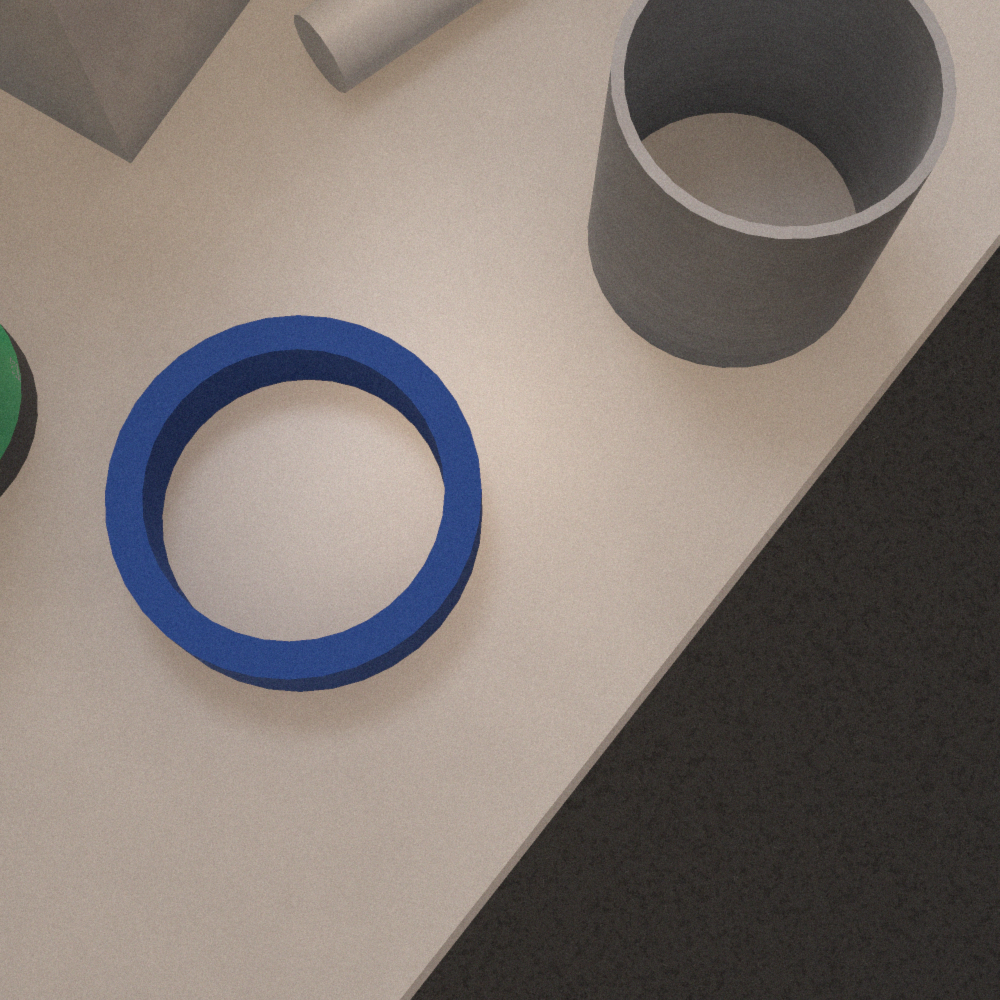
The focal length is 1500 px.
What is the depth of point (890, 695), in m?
1.079
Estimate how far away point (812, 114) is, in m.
0.411
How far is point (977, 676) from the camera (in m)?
1.083
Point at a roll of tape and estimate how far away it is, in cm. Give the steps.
Pixel: (237, 376)
Endpoints: (105, 503), (481, 503)
Size in pixels = 481 - 105 = 376 px
Actual size ≈ 9.4 cm
Distance = focal length * actual size / size in pixels = 1500 * 9.4 / 376 = 37.5 cm
